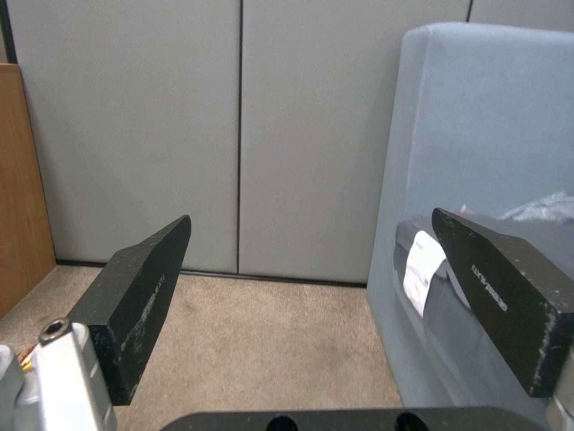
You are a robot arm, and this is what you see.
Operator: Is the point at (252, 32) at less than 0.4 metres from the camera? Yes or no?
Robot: No
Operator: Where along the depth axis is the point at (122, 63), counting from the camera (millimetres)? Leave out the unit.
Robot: 719
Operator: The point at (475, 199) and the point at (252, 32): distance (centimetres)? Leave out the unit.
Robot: 58.9
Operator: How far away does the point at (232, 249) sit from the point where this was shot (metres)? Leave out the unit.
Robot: 0.873
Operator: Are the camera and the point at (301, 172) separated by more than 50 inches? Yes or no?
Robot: No
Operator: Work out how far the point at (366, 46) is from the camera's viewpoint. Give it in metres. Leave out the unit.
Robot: 0.711
